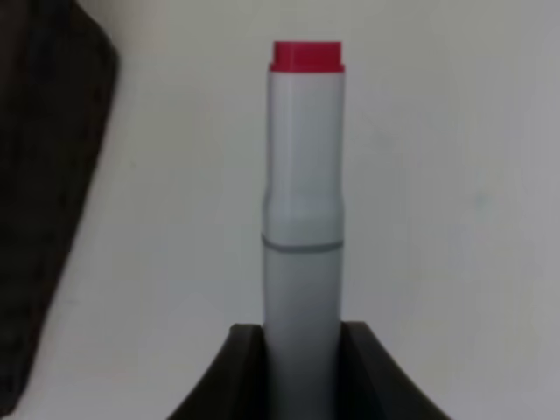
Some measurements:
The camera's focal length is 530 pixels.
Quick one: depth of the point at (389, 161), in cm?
25.7 cm.

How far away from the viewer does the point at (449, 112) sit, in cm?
24.9 cm.

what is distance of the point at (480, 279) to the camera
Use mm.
245 mm.

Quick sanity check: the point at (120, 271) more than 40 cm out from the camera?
No.

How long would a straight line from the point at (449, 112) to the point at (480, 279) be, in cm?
7.9 cm.

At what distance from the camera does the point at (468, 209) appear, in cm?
24.7 cm.

